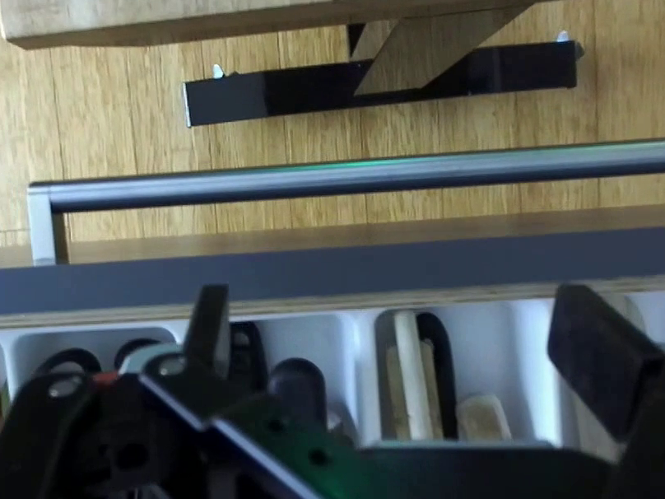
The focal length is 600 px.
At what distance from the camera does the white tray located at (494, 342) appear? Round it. The white tray located at (494, 342) sits 34 cm from the camera.
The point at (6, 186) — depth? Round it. Along the camera's viewing axis, the point at (6, 186) is 105 cm out.
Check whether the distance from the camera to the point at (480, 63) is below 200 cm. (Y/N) Y
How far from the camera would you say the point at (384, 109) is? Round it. From the viewpoint of this photo, the point at (384, 109) is 108 cm away.
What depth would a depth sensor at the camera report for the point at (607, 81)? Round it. The point at (607, 81) appears at a camera distance of 110 cm.
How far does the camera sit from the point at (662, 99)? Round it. Along the camera's viewing axis, the point at (662, 99) is 111 cm out.
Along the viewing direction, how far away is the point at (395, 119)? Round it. From where the picture was taken, the point at (395, 119) is about 108 cm away.
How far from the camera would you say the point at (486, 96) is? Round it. The distance from the camera to the point at (486, 96) comes out to 109 cm.
